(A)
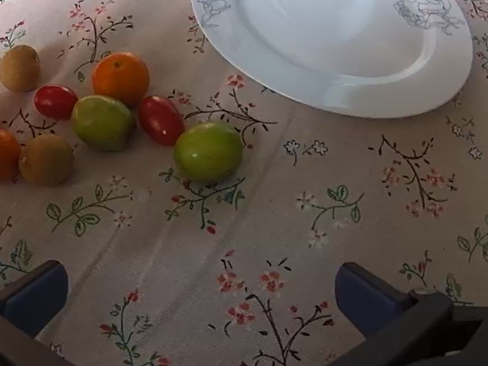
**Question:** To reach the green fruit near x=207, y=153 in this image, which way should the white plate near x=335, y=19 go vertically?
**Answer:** down

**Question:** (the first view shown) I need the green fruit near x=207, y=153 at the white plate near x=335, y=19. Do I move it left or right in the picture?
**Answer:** right

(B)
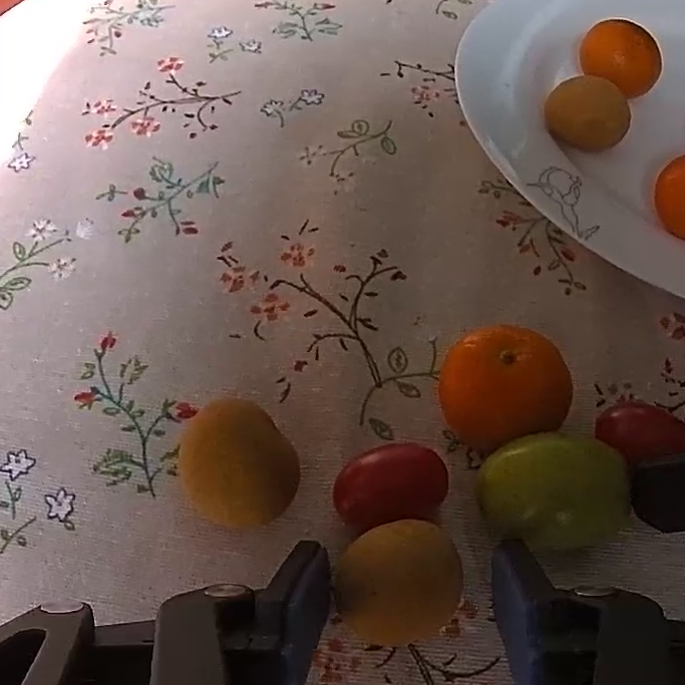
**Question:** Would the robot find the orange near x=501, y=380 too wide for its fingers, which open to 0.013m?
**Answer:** yes

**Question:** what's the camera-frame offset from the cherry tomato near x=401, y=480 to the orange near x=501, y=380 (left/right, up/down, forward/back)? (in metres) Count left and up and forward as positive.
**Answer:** (-0.023, 0.023, 0.008)

